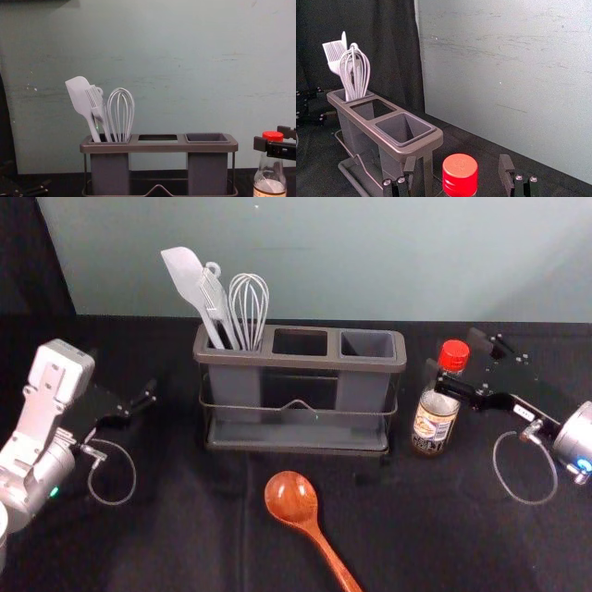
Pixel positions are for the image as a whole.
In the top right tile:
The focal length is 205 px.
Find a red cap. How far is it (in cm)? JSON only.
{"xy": [460, 176], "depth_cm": 15.7}
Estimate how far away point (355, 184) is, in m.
0.343
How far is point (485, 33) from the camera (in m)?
0.741
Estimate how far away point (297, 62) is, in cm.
75.4
